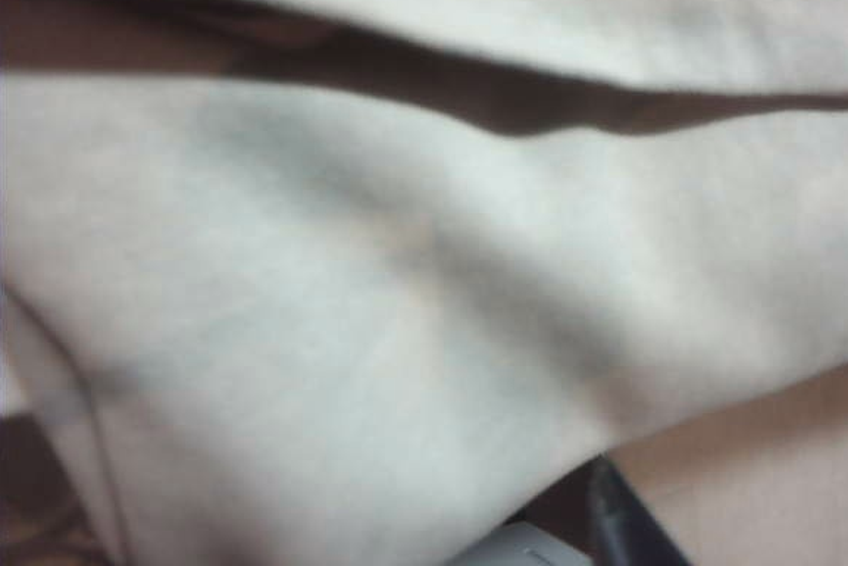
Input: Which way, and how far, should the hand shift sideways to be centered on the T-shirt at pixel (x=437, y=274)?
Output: 3 millimetres right
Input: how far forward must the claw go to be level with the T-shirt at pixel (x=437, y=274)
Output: 11 millimetres
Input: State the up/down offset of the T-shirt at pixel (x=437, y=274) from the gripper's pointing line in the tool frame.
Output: 28 millimetres up
